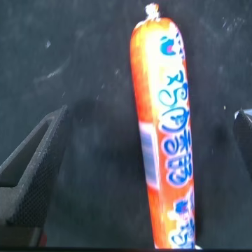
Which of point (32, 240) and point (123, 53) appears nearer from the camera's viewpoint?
point (32, 240)

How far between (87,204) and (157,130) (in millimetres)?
77

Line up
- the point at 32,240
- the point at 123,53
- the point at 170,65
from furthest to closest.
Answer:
the point at 123,53 → the point at 170,65 → the point at 32,240

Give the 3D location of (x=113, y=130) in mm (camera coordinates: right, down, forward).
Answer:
(-7, 2, 141)

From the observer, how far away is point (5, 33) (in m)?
0.120

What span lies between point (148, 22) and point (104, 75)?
39 mm

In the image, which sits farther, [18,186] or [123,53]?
[123,53]

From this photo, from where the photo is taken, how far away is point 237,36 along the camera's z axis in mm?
129

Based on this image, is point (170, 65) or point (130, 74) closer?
point (170, 65)

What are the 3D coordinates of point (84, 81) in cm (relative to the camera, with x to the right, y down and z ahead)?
(-2.3, -2.5, 13.1)

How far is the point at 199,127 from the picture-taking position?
145mm

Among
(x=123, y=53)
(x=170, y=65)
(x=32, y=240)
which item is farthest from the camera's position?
(x=123, y=53)

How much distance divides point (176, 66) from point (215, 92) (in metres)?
0.044

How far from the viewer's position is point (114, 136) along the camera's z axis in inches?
5.62

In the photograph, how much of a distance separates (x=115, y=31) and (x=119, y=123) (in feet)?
0.172

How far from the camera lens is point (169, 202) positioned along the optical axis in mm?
130

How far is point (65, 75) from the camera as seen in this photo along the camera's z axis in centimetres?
12.9

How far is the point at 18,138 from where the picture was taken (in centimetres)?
13.8

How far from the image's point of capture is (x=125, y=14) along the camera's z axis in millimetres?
121

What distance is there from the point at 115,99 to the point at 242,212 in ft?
0.427

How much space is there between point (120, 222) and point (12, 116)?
0.102 metres

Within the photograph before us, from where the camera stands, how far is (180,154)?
12.2cm

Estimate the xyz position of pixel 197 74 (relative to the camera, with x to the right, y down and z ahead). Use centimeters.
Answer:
(4.3, -3.1, 13.4)
